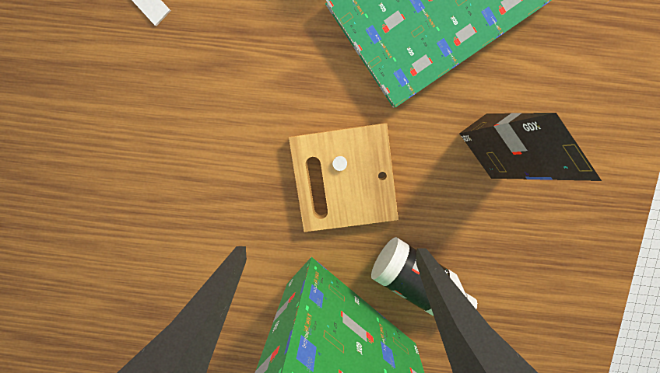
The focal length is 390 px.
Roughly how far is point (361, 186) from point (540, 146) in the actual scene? roughly 18.5 cm
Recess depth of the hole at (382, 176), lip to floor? roughly 1.4 cm
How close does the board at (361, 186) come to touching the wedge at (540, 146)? roughly 8.2 cm
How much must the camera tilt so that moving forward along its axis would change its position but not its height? roughly 79 deg
